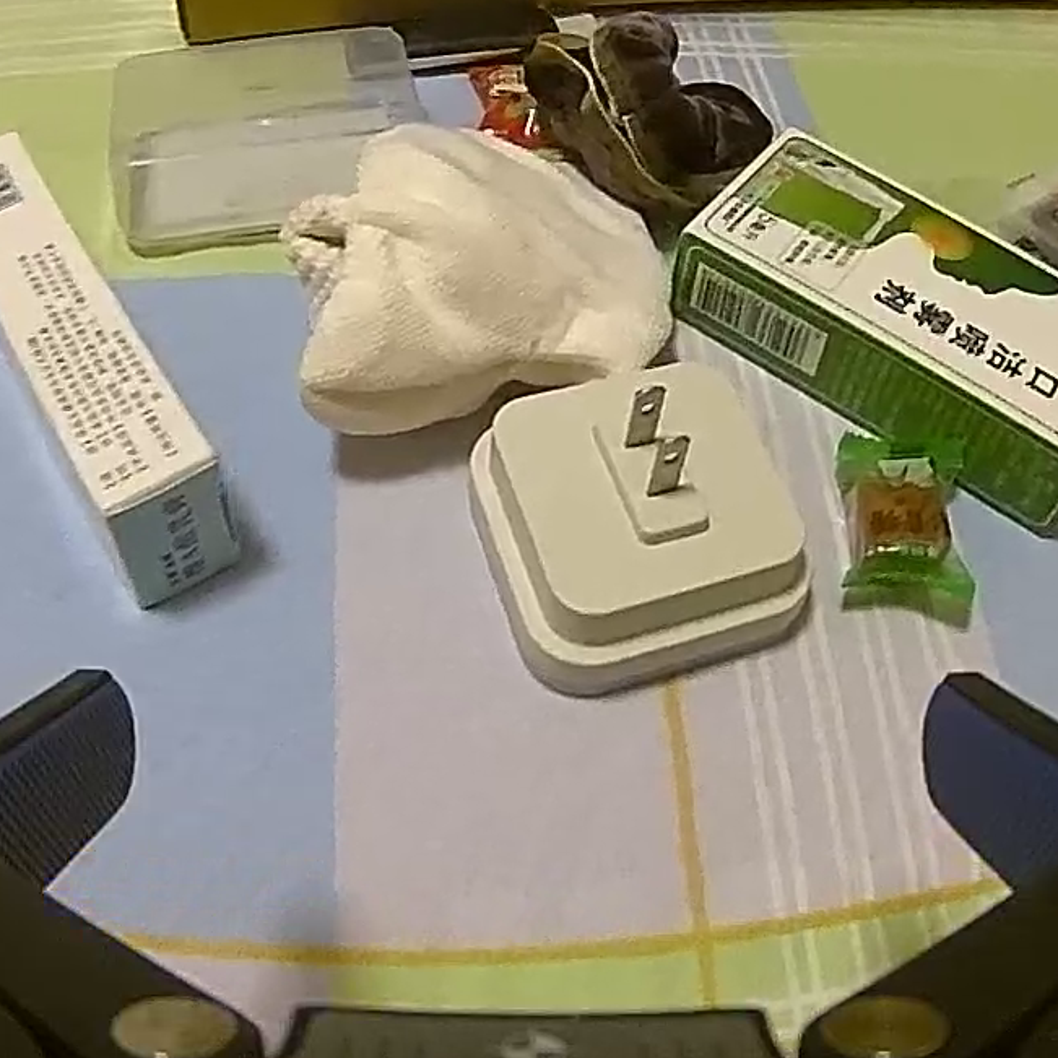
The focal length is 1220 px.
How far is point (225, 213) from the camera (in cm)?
32.5
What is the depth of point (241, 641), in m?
0.25
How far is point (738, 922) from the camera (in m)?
0.22
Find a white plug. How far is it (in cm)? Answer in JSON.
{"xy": [631, 504], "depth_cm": 24.3}
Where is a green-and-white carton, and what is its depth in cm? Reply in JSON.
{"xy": [821, 268], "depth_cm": 28.7}
